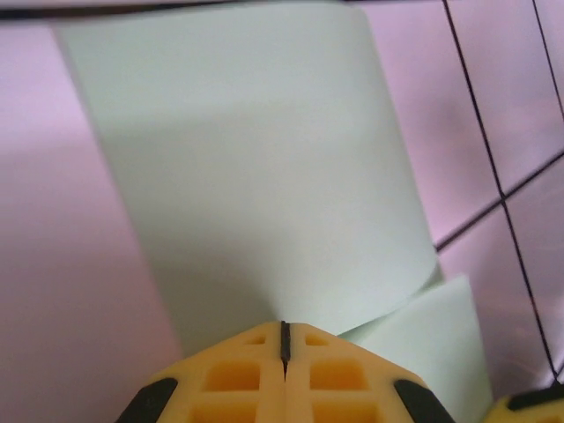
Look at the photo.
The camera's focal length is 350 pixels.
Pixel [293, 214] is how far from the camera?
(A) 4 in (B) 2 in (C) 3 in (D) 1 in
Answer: (A) 4 in
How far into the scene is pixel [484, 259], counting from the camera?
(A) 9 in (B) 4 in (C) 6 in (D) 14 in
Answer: (C) 6 in
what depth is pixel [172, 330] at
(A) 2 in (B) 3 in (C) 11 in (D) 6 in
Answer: (B) 3 in
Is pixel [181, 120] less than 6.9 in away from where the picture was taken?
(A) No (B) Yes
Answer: (B) Yes
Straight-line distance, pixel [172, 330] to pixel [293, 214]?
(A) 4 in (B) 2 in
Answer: (B) 2 in
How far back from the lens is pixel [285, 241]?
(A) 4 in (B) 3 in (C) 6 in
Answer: (A) 4 in
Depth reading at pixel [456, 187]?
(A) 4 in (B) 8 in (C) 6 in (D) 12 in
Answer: (C) 6 in
